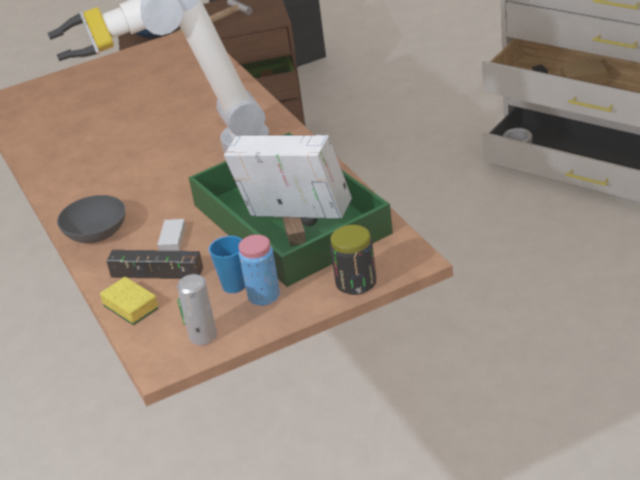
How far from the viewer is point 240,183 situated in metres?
2.42

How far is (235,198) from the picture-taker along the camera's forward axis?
102.59 inches

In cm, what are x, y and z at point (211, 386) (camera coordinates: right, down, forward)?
(-30.9, 41.7, 338.9)

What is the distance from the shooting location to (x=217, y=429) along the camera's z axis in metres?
3.25

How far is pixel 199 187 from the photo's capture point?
2.53 m

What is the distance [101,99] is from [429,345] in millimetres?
1158

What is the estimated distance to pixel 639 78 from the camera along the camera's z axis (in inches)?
154.12

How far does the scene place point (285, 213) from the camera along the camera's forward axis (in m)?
2.44

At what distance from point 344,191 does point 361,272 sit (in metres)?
0.21

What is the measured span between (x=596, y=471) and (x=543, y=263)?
851 mm

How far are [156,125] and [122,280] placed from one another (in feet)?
2.14

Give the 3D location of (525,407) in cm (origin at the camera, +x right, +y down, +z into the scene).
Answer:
(54.8, 44.7, 318.0)

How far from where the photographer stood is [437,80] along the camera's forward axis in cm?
464.2

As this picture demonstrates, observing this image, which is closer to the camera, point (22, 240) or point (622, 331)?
point (622, 331)

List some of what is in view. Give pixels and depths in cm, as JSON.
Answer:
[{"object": "bowl", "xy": [92, 218], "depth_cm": 259.7}, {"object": "block", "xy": [294, 231], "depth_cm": 242.6}]

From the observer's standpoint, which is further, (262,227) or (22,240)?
(22,240)

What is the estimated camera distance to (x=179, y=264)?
2.38 metres

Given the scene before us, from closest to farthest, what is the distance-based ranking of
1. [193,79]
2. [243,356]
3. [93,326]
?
[243,356] → [193,79] → [93,326]
